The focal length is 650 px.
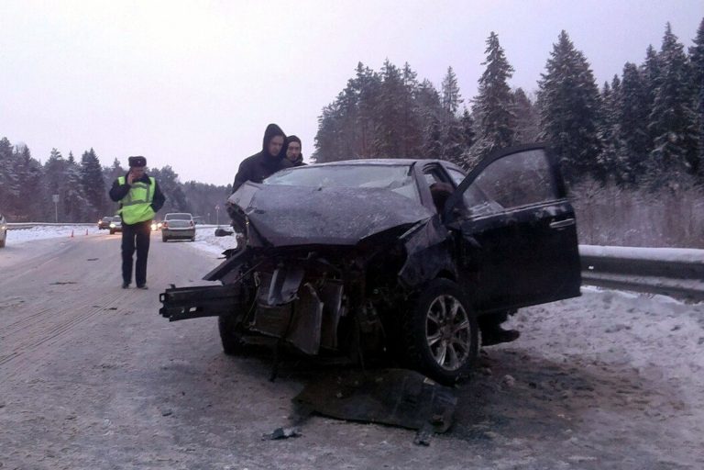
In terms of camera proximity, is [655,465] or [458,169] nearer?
[655,465]

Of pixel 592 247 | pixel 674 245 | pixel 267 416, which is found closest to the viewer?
pixel 267 416

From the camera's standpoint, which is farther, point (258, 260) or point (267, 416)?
point (258, 260)

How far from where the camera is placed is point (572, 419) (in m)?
3.89

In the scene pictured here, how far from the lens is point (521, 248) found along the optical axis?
17.1 feet

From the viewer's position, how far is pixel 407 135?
49.8 metres

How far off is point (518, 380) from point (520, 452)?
1.44m

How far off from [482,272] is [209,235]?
33538mm

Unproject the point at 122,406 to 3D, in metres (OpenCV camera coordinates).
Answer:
(-1.40, 1.05, 3.95)

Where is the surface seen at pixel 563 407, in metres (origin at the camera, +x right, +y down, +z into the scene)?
(1.35, 1.10, 4.12)

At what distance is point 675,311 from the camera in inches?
228

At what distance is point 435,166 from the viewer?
5562mm

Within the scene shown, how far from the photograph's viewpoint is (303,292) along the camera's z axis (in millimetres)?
4172

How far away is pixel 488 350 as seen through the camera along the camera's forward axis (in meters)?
5.78

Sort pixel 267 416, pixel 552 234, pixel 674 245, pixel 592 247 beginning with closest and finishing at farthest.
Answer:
pixel 267 416, pixel 552 234, pixel 592 247, pixel 674 245

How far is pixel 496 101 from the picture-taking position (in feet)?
138

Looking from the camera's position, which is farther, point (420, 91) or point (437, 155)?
point (420, 91)

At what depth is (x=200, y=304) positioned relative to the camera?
14.7 feet

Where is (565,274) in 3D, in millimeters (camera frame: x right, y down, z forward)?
(1792, 335, 5426)

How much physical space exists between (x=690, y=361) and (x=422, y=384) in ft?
7.35

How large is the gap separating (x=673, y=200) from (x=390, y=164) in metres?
9.87

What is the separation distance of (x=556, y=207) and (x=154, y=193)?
6.30 meters

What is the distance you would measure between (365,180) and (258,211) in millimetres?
1170
